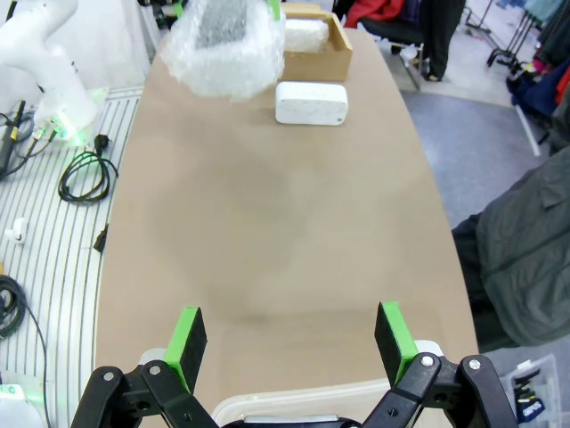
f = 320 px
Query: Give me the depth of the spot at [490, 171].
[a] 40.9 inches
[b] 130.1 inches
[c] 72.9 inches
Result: [c]
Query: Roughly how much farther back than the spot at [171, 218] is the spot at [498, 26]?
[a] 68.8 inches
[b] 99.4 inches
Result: [b]
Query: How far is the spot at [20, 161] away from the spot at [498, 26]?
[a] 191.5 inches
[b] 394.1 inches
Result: [a]
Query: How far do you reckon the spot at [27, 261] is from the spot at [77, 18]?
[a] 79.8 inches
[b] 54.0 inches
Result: [b]
